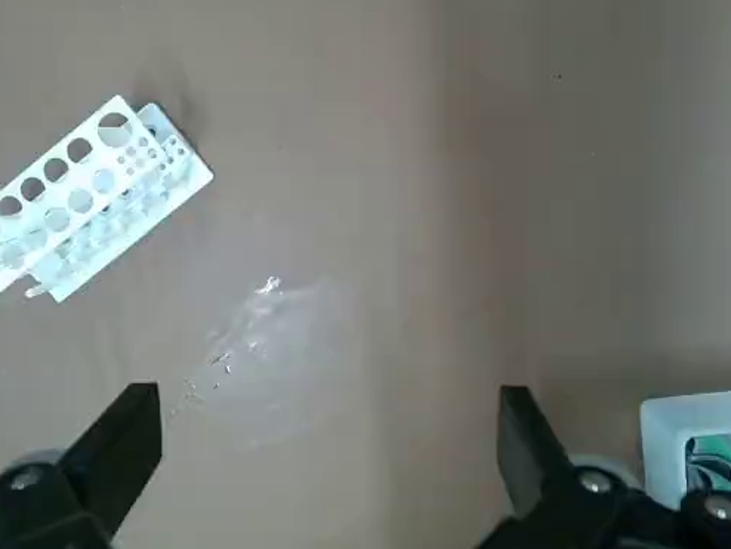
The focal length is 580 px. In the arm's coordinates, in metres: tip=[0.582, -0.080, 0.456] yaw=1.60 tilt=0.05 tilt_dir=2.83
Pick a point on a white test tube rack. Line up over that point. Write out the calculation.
White test tube rack: at (68, 204)
Spot straight below the gripper: (356, 220)
Gap right in the image ~ -0.253 m
Gap up in the image ~ 0.026 m
Image right, in the arm's axes = (cos(yaw), sin(yaw)) = (cos(1.60), sin(1.60)) = (-0.029, 1.000)
Image up, in the arm's axes = (-sin(yaw), cos(yaw)) = (-1.000, -0.029)
Move = gap right * image right + gap up * image up = -0.253 * (-0.029, 1.000) + 0.026 * (-1.000, -0.029) = (-0.019, -0.254) m
New position = tip + move = (0.582, -0.080) + (-0.019, -0.254) = (0.563, -0.334) m
Length of the move = sqrt((-0.019)**2 + (-0.254)**2) = 0.255 m
Lined up already (within 0.02 m)? 0.255 >= 0.02, so no
